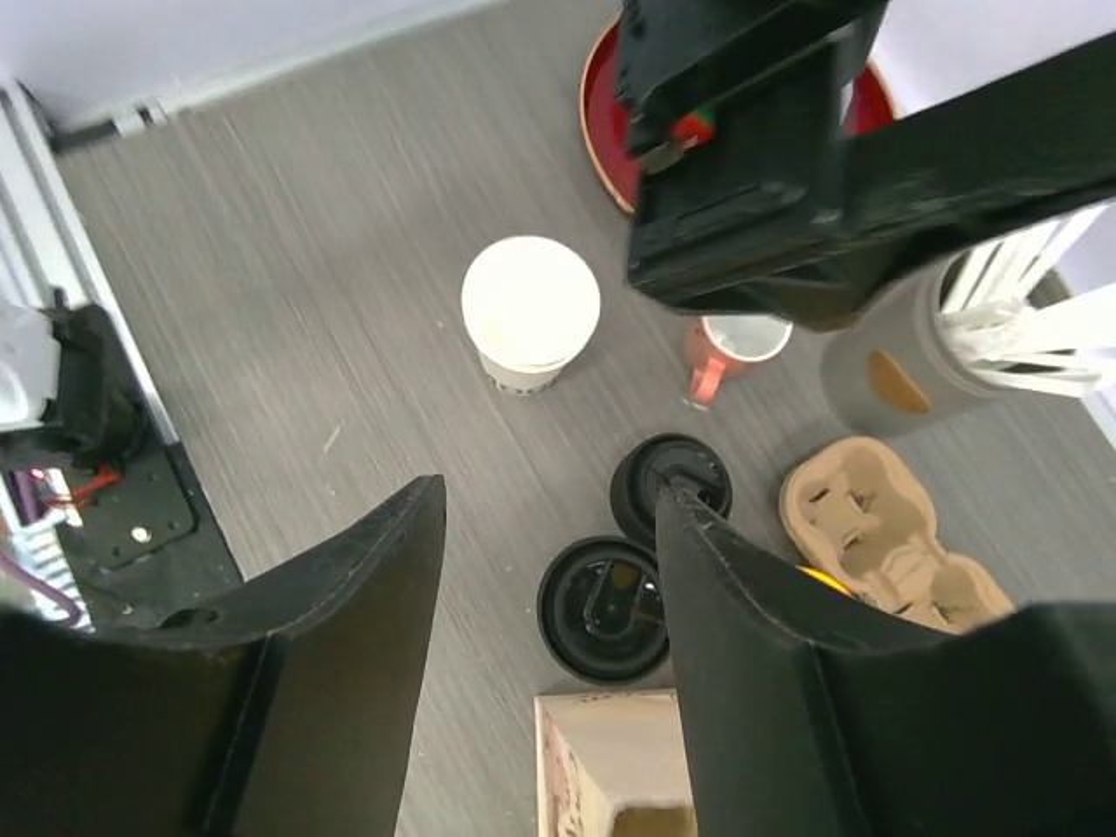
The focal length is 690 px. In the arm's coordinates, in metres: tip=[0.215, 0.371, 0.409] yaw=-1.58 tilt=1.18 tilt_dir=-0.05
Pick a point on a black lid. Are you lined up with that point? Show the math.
Black lid: at (602, 623)
Spot straight below the gripper: (498, 595)
Error right in the image ≈ 0.058 m
Error up in the image ≈ -0.021 m
Image right, in the arm's axes = (cos(yaw), sin(yaw)) = (cos(-1.58), sin(-1.58)) = (-0.009, -1.000)
Image up, in the arm's axes = (-sin(yaw), cos(yaw)) = (1.000, -0.009)
Move = error right × image right + error up × image up = 0.058 × (-0.009, -1.000) + (-0.021) × (1.000, -0.009) = (-0.022, -0.058) m
Target = tip + move = (0.215, 0.371) + (-0.022, -0.058) = (0.193, 0.313) m
Distance to move = √((-0.022)² + (-0.058)²) = 0.062 m
Lined up (within 0.02 m)? 0.062 ≥ 0.02, so no
